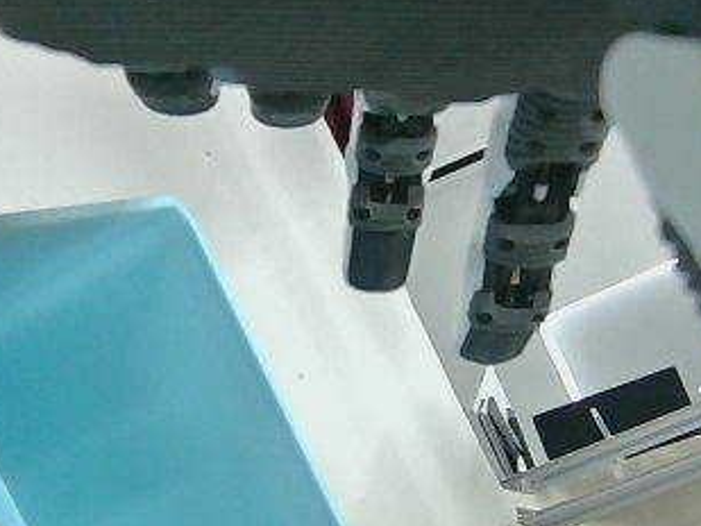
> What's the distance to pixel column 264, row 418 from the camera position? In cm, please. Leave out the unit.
31.8
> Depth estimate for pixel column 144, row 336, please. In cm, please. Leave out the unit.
32.4
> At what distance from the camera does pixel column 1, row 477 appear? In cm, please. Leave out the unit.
33.8
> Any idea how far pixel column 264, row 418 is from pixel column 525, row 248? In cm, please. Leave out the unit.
12.4
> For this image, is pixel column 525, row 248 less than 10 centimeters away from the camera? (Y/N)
N
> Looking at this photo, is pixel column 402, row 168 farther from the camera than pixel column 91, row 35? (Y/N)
Y
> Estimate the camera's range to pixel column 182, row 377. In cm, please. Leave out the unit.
32.3
